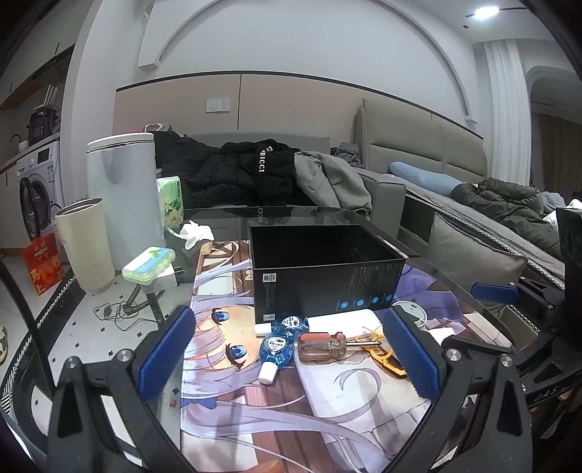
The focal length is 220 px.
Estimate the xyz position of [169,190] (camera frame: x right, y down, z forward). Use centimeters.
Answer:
(-26.9, -11.6, 44.2)

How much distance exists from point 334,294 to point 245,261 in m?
0.178

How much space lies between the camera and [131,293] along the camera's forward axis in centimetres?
25.5

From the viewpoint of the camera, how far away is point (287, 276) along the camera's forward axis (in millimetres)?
214

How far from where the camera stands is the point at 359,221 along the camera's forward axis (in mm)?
619

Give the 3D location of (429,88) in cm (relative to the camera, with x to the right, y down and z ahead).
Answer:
(135.4, -148.6, 146.1)

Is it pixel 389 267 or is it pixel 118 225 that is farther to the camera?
pixel 118 225

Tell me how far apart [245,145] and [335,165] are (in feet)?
1.507

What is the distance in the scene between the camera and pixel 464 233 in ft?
2.173

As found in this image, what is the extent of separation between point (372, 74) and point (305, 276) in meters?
1.947

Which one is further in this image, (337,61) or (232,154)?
(337,61)

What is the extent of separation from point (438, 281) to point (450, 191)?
1.243 metres

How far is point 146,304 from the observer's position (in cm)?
24.1

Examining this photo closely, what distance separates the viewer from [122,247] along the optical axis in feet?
0.964

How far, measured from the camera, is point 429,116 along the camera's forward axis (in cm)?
156.3

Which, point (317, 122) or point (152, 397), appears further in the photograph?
point (317, 122)

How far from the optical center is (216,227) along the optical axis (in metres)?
0.505

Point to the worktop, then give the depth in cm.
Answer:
[242, 418], 13.2 cm
